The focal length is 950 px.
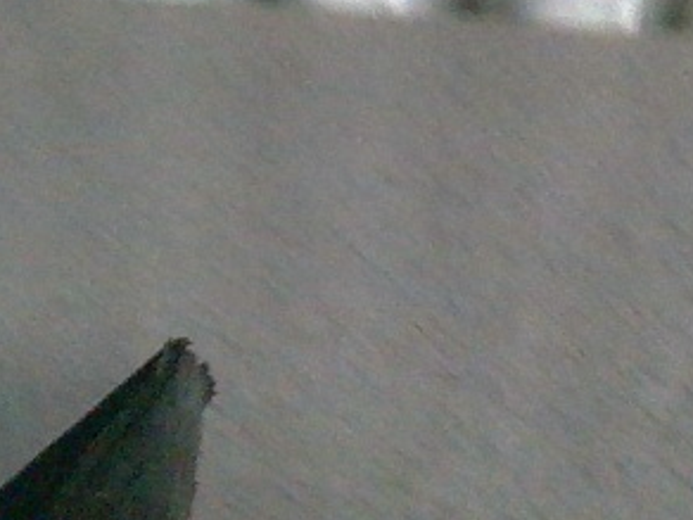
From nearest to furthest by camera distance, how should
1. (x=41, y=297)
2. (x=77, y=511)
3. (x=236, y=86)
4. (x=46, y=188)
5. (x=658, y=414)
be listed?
(x=77, y=511), (x=658, y=414), (x=41, y=297), (x=46, y=188), (x=236, y=86)

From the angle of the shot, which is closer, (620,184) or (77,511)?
(77,511)

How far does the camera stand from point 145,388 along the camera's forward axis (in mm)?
93

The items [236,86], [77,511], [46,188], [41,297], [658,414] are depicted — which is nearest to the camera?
[77,511]

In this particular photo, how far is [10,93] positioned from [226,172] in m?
0.127

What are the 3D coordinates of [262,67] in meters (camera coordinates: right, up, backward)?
(-0.046, 0.105, -0.514)

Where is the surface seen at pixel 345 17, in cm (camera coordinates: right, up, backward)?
(-0.1, 14.5, -55.8)

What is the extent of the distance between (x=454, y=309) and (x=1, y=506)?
315 millimetres

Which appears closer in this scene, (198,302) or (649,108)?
(198,302)

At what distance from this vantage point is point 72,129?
465 millimetres

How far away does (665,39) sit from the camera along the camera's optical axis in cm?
55.9

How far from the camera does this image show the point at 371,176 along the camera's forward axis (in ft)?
1.468

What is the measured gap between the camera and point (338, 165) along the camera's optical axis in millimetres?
453

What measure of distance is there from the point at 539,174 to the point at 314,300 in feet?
0.454

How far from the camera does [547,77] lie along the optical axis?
0.519 metres

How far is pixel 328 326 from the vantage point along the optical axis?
1.235ft

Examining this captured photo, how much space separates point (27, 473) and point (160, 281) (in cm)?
31.4

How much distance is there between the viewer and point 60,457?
8.4 centimetres

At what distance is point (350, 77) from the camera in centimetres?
51.0

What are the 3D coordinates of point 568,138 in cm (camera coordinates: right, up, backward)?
(11.4, 6.2, -47.7)

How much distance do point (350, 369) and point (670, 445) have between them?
4.72 inches

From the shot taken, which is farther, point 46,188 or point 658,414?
point 46,188

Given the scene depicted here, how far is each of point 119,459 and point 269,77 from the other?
43.9 cm
